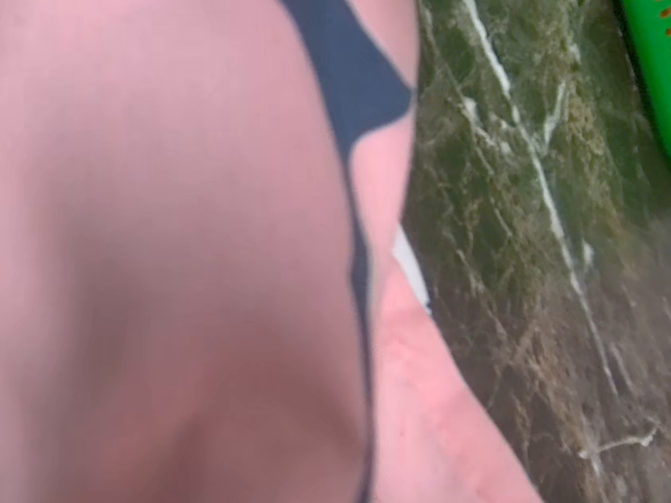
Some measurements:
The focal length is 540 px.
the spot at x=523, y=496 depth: 172mm
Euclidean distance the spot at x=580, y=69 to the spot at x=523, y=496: 166mm
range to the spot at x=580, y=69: 260mm
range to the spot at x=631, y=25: 285mm
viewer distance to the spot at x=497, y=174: 206mm
